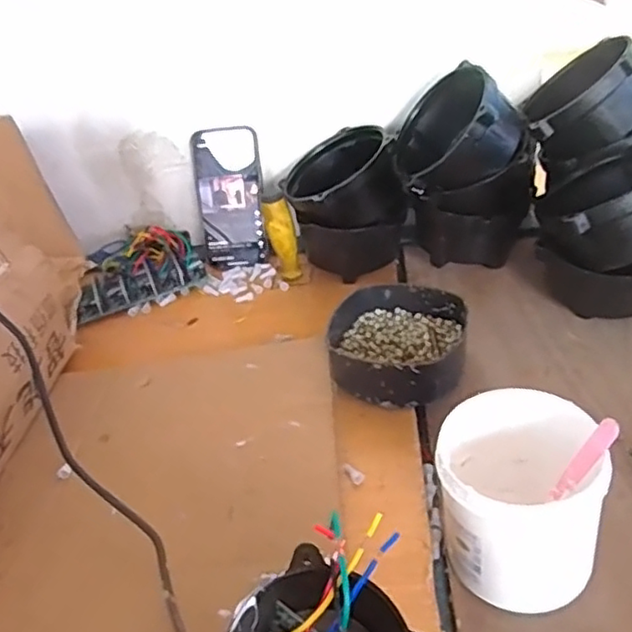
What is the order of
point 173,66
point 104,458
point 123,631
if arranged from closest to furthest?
point 123,631, point 104,458, point 173,66

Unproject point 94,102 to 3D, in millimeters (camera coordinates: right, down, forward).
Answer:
(-309, -298, 894)

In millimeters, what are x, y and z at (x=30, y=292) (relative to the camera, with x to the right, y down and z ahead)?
(-254, -21, 569)

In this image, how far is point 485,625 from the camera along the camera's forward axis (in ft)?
1.312

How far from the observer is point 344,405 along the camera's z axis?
55.3 cm

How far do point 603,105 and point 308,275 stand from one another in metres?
0.354

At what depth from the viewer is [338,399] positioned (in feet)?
1.832

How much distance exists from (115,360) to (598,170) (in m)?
0.523

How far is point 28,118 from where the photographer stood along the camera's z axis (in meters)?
0.888

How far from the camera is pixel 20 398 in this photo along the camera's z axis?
553 mm

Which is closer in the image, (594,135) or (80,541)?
(80,541)

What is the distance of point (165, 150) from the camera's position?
791 mm

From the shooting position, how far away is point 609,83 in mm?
606

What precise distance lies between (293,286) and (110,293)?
0.705 feet

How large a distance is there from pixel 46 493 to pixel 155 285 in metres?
0.304

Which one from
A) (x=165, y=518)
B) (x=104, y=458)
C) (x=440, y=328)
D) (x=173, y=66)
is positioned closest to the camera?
(x=165, y=518)

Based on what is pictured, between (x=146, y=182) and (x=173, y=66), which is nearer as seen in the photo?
(x=146, y=182)

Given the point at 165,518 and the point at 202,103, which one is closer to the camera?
the point at 165,518

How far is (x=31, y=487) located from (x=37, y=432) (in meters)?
0.069

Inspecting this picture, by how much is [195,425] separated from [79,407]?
0.121 meters

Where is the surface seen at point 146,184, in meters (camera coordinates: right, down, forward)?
(-0.216, -0.168, 0.817)

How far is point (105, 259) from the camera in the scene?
783mm

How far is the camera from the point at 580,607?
0.400 m
